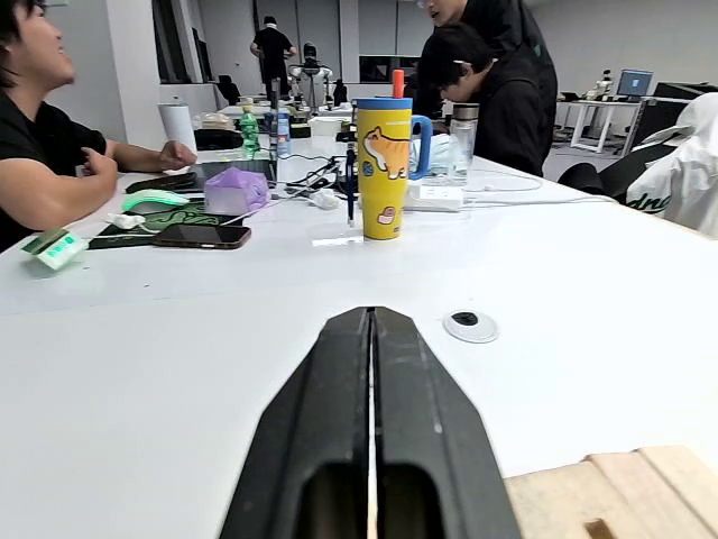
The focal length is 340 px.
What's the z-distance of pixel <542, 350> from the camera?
327mm
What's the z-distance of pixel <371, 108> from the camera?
476mm
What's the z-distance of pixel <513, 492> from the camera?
188mm
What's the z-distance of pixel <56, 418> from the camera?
257mm
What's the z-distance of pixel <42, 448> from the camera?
235mm
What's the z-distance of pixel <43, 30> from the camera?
718mm
